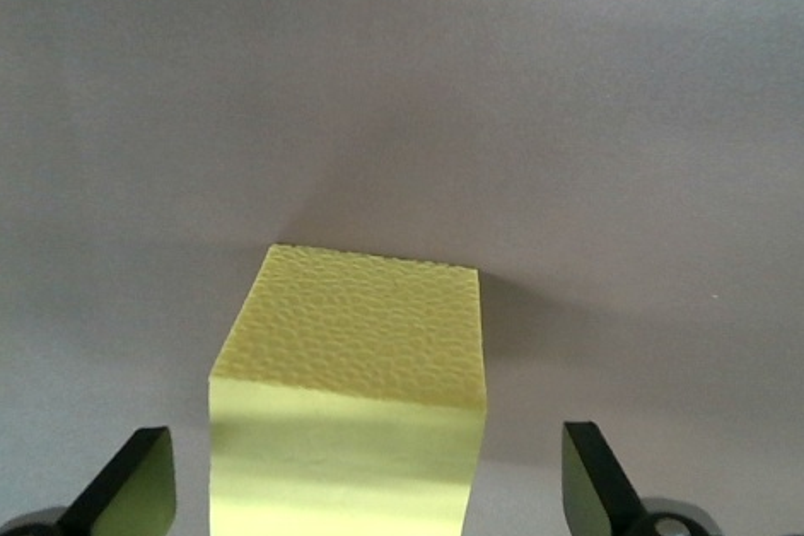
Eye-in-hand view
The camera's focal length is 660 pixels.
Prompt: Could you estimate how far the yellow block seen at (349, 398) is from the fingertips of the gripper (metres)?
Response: ~0.035 m

